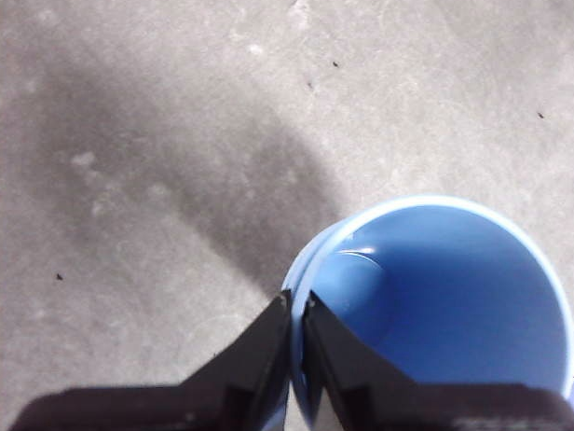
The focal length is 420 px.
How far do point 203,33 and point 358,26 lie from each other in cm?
10.9

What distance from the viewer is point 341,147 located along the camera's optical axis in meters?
0.287

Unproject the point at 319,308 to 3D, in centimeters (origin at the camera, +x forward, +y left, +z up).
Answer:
(11.5, -0.9, -2.5)

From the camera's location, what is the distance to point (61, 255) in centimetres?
24.2

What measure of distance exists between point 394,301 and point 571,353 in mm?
84

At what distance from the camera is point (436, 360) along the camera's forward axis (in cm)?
16.8

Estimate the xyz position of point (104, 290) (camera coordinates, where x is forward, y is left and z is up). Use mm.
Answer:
(244, 103, -43)

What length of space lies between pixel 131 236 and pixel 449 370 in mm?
184

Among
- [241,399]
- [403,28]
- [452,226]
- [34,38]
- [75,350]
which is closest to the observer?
[241,399]

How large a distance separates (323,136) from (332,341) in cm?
20.8

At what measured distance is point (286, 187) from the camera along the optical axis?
27.5 centimetres

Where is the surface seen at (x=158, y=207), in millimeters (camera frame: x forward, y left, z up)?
(257, 77, 5)

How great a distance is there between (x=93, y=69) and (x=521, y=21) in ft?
1.044

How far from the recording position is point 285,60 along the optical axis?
288 millimetres

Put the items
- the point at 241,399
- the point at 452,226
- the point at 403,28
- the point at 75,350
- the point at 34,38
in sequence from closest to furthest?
the point at 241,399 < the point at 452,226 < the point at 75,350 < the point at 34,38 < the point at 403,28

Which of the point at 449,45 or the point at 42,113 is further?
the point at 449,45

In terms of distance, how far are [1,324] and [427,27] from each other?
1.101 ft

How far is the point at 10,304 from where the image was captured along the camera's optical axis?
0.233 m

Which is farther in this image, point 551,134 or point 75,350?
point 551,134

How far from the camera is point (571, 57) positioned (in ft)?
1.110

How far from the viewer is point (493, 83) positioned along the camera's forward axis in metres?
0.319

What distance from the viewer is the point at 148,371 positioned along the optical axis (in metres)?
0.241

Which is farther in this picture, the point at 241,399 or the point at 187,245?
the point at 187,245
